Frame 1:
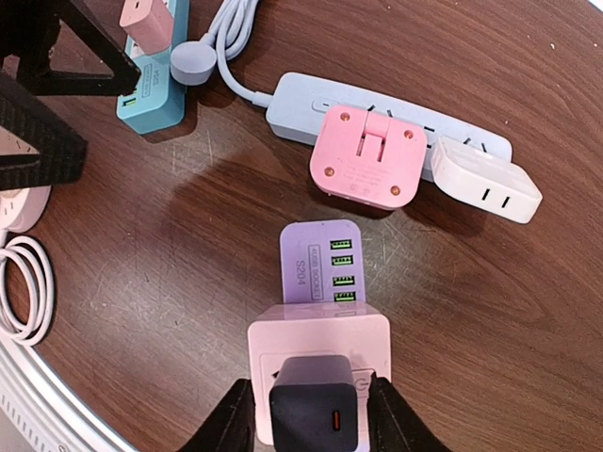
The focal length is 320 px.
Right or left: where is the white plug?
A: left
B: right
B
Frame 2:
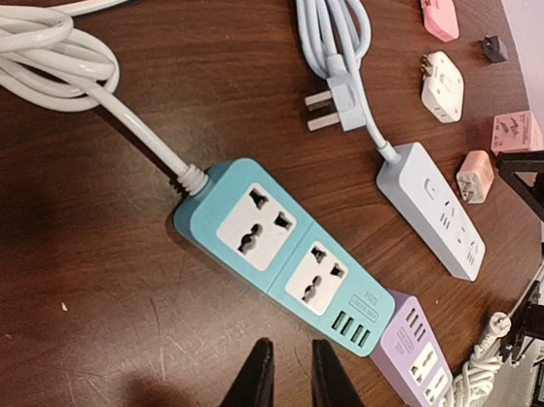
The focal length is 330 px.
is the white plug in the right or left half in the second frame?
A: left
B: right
B
